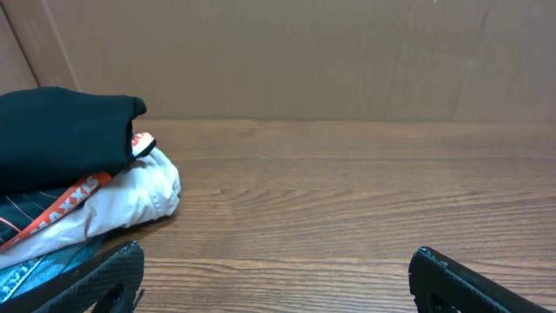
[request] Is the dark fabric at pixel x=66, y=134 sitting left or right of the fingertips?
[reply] For the dark fabric at pixel x=66, y=134, it's left.
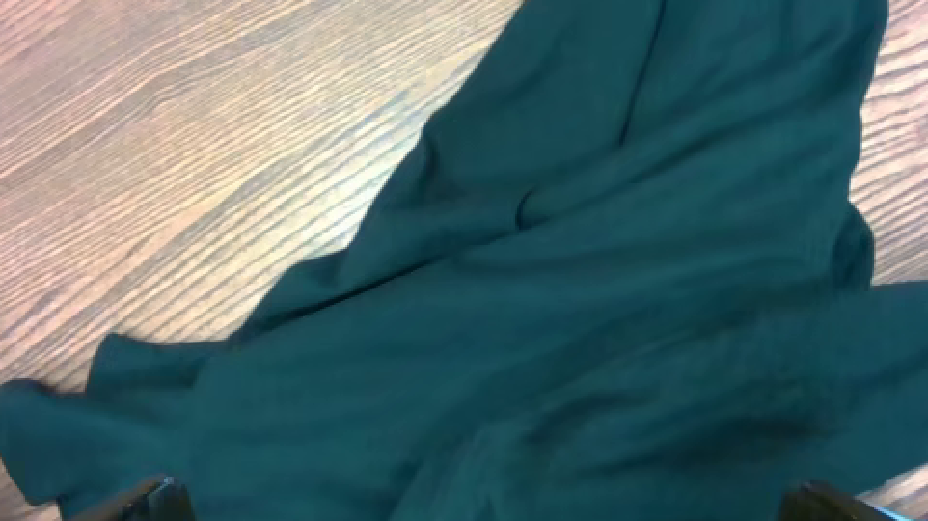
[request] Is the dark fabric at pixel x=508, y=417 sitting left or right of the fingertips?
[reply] For the dark fabric at pixel x=508, y=417, it's right.
